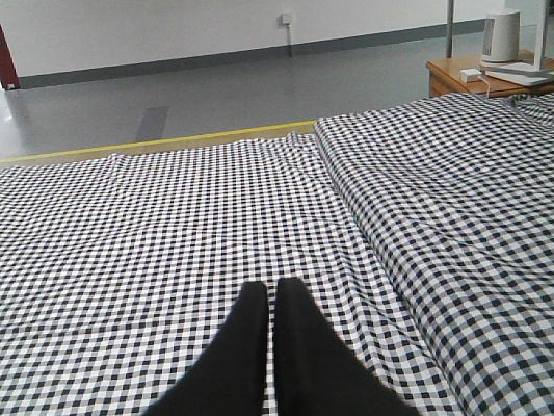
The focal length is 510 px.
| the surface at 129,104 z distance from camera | 3.76 m |
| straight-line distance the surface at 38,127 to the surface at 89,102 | 0.51 m |
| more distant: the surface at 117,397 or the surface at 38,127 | the surface at 38,127 |
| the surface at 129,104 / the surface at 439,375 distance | 3.49 m |
